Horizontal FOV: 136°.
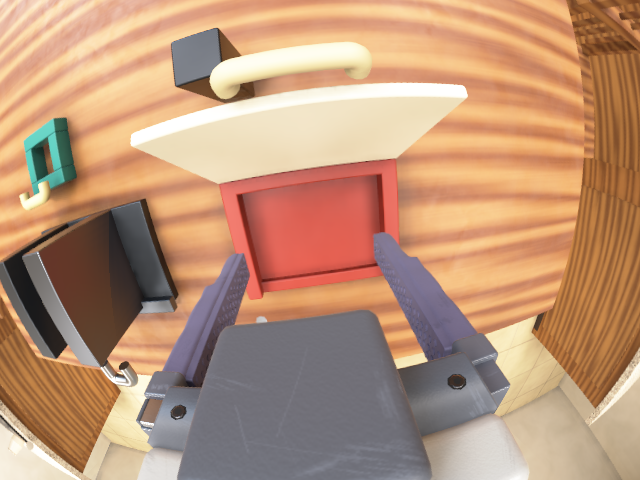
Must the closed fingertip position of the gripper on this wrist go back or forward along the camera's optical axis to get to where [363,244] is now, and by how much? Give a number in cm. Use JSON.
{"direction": "forward", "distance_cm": 14.2}

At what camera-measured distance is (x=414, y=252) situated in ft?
1.079

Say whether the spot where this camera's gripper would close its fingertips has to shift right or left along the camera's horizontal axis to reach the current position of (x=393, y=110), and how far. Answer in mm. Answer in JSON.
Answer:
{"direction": "right", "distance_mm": 46}

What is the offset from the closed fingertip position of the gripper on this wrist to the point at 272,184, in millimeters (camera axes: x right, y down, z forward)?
(-40, -64, 88)

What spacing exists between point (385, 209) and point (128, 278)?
1.074ft

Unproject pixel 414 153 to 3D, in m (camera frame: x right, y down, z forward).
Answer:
(0.107, -0.098, 0.281)

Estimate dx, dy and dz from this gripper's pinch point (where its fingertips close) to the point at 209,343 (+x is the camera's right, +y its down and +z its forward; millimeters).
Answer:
(-36, 30, -77)

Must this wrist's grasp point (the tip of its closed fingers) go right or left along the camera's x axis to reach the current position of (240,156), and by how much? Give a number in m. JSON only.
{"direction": "left", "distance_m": 0.049}

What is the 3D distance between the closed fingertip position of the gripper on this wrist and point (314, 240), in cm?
13.7

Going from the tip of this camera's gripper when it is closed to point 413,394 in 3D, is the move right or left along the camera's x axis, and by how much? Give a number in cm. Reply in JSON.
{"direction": "right", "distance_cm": 2.7}

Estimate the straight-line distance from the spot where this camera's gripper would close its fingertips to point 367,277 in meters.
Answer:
0.167

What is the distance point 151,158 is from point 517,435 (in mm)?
3565

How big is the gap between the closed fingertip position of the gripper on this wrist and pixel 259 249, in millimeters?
151

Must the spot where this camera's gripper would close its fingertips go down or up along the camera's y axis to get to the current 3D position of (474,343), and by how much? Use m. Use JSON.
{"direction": "down", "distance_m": 0.022}

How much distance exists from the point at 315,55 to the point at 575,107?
465 millimetres

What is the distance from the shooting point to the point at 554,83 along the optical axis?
0.792 feet

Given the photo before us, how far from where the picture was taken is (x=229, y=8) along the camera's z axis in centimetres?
20.4

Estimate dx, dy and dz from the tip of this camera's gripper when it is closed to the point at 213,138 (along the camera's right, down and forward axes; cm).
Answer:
(-5.2, -6.6, -3.5)

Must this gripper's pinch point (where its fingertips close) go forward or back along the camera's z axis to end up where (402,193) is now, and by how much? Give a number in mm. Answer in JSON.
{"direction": "forward", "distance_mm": 130}

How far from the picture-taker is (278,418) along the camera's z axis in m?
0.029
